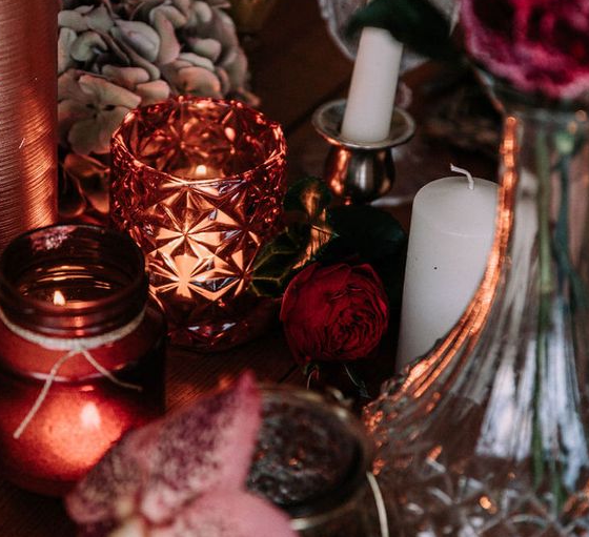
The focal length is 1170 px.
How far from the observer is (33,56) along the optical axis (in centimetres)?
62

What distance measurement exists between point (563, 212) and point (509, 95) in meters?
0.06

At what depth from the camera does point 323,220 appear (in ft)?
2.23

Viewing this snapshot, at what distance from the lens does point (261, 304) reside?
710 millimetres

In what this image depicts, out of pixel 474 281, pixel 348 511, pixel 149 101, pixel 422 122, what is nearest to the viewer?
pixel 348 511

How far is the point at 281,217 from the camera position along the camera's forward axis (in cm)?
72

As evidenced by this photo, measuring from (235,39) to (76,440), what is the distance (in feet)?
1.27

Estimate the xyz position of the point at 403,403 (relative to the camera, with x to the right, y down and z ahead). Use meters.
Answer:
(0.05, 0.06, 0.56)

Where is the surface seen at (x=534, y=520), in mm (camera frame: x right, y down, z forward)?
(104, 109, 513)

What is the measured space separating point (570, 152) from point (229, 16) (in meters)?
0.54

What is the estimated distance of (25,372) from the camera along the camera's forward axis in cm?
55

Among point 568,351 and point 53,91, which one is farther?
point 53,91

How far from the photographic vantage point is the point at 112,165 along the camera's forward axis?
2.21 feet

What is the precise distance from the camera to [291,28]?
1.05 m

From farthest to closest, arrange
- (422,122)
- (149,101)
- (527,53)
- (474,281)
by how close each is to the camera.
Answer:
(422,122) → (149,101) → (474,281) → (527,53)

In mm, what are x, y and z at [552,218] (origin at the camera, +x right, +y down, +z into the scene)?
(103, -20, 470)

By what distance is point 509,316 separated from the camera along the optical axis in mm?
510

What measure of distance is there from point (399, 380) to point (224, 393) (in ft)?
0.51

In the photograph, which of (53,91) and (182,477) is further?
(53,91)

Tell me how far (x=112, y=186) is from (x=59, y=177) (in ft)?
0.38

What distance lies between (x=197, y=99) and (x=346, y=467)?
0.32m

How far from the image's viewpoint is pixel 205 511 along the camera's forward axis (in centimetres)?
44

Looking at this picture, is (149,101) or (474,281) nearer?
(474,281)
